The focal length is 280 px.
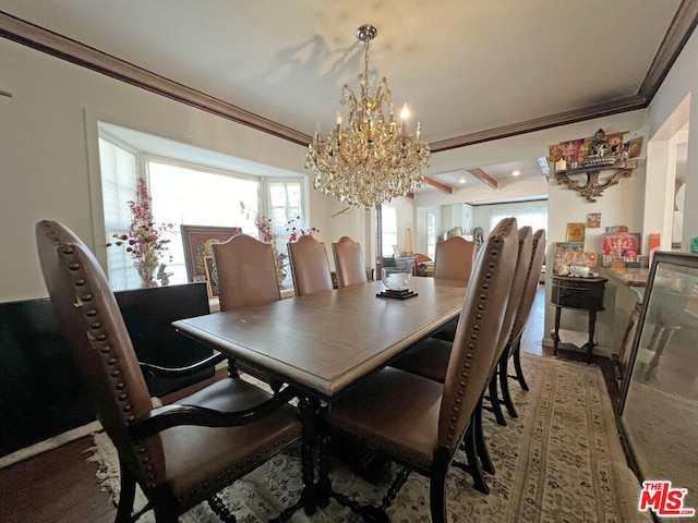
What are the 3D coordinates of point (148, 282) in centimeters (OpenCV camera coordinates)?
(-155, 16, 214)

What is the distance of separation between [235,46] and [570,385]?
352 cm

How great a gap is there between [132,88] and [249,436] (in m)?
2.55

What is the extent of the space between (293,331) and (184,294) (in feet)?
4.63

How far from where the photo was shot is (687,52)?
1.69m

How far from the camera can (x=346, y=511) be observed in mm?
1187

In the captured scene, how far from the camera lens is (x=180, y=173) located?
9.71 ft

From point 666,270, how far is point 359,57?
2.27 metres

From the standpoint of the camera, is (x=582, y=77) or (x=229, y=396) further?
(x=582, y=77)

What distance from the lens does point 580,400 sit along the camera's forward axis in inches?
78.8

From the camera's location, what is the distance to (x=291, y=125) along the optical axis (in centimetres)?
309

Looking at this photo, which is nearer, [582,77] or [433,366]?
[433,366]

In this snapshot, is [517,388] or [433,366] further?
[517,388]

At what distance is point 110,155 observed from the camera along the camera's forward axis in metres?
2.28

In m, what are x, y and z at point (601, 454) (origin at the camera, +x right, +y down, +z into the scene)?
(1.35, 1.04, 1.48)

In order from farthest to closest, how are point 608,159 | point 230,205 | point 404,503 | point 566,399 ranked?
point 230,205 → point 608,159 → point 566,399 → point 404,503

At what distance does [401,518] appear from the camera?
116 cm

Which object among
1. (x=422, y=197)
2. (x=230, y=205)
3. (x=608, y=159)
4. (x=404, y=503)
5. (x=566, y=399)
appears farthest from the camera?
(x=422, y=197)

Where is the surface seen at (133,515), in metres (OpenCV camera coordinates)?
(-0.77, 0.91, 0.98)

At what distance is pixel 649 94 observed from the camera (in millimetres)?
2350

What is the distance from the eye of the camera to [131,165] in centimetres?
255

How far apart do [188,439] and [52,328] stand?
1.42m

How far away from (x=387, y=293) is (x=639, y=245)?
8.27 feet
